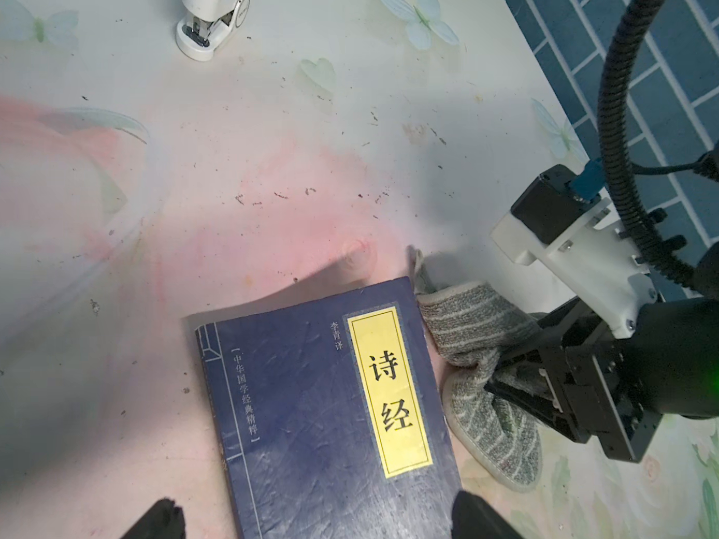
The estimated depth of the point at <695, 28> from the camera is 47.7 centimeters.
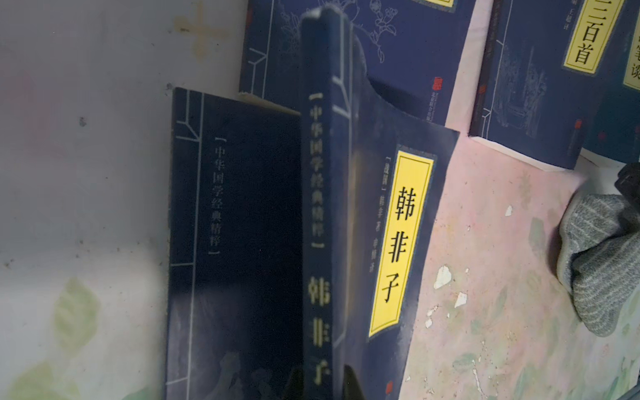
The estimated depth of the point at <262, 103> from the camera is 14.6 centimeters.
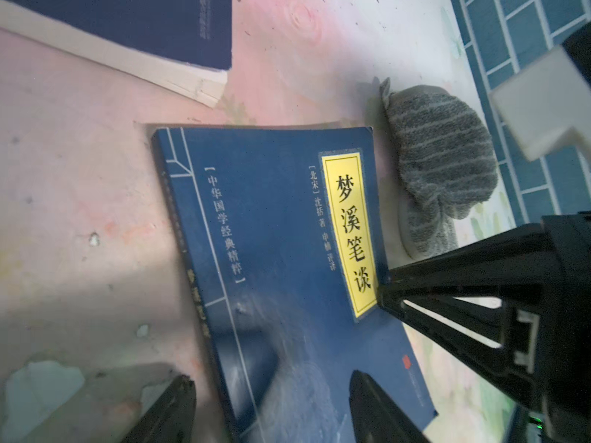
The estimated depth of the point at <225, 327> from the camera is 9.5 centimeters.
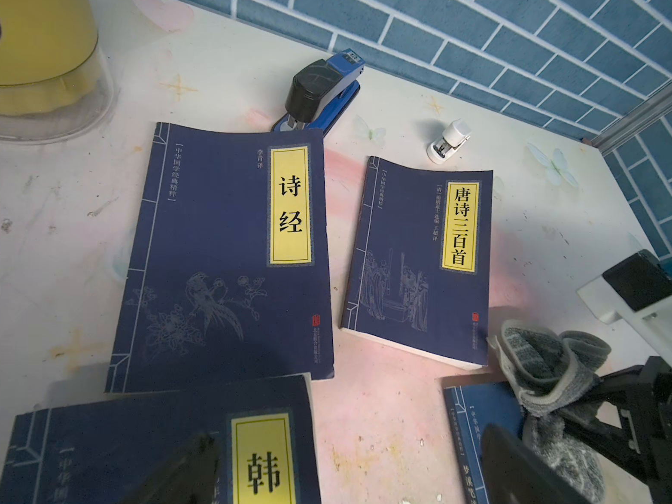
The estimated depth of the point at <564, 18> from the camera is 39.5 centimeters.
